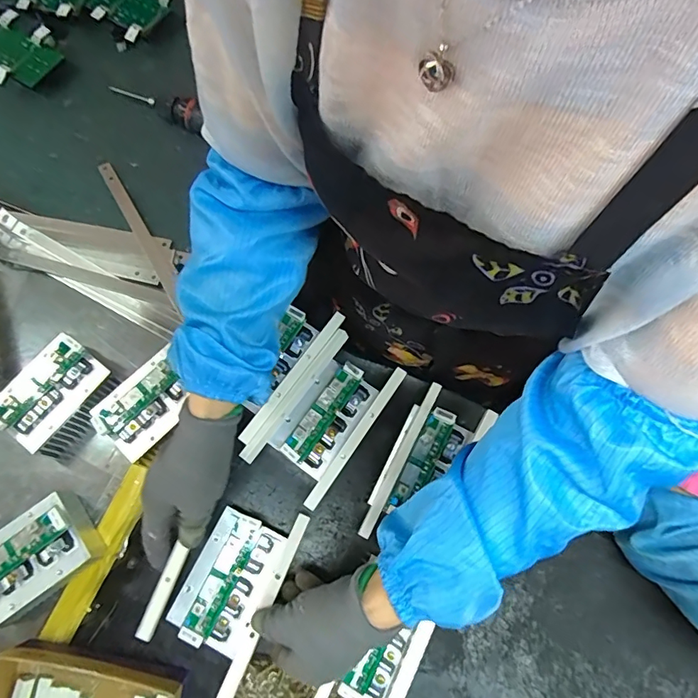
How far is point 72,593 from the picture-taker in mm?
446

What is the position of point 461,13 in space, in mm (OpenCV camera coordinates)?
(37, -115, 175)

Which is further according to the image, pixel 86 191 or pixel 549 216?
pixel 86 191

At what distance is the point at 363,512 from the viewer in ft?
1.708

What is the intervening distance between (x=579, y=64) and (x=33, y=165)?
71.6 cm

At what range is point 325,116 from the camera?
24.5 cm

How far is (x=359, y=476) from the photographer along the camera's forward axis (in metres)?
0.535

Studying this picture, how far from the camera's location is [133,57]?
72.3 cm

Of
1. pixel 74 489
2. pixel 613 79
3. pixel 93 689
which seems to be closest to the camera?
pixel 613 79

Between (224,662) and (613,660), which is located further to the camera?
(613,660)

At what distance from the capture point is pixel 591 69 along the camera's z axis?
0.166m

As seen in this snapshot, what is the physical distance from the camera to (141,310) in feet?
1.866

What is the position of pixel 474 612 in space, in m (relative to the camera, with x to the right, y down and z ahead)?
(0.083, 0.180, 0.321)

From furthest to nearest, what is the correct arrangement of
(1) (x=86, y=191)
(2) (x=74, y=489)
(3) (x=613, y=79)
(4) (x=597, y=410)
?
(1) (x=86, y=191) > (2) (x=74, y=489) > (4) (x=597, y=410) > (3) (x=613, y=79)

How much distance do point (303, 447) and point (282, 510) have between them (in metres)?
0.084

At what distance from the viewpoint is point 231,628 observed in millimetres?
421

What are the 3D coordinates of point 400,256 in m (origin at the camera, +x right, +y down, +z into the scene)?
(0.029, -0.055, 0.298)

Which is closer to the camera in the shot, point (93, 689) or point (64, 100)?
point (93, 689)

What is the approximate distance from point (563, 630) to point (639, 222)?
1.519 ft

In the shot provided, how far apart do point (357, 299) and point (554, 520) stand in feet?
0.860

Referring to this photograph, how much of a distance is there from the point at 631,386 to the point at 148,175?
0.637 m

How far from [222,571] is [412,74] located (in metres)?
0.426

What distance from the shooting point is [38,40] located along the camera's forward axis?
0.687 metres
